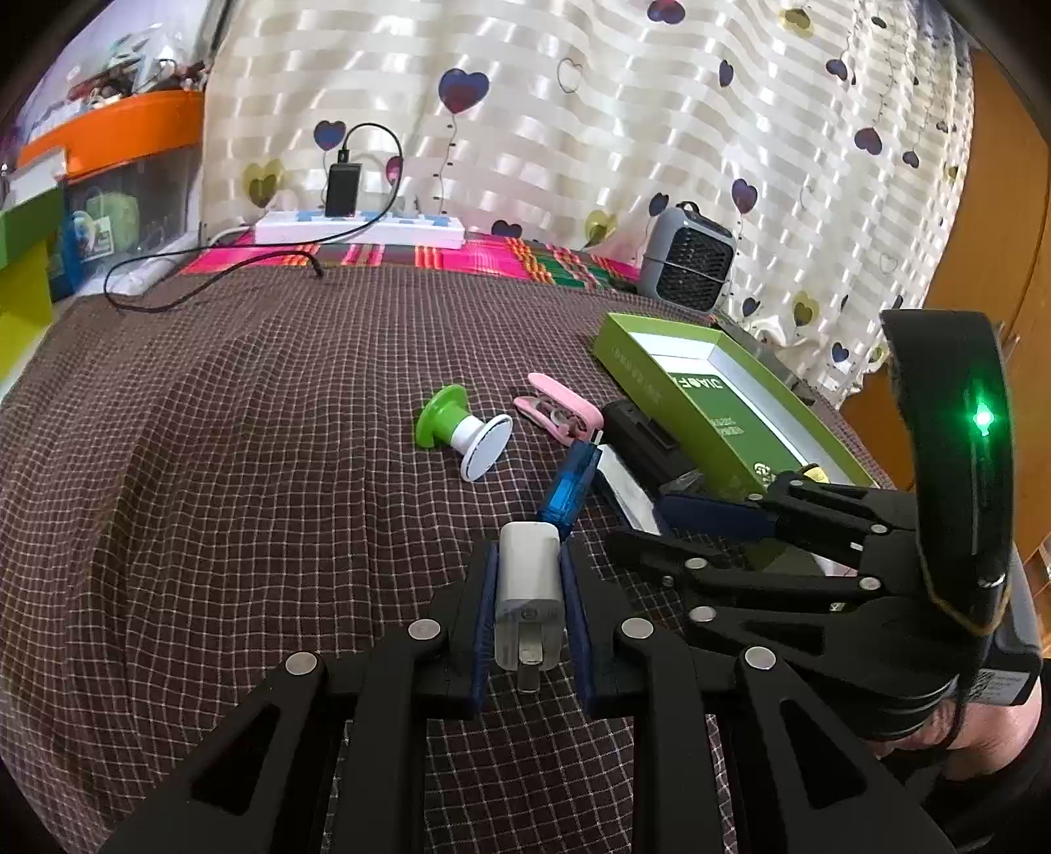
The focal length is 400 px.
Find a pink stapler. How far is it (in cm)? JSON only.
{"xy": [559, 410], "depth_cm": 21.6}
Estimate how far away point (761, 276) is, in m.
0.635
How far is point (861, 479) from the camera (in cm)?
23.3
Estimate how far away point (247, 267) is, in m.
0.293
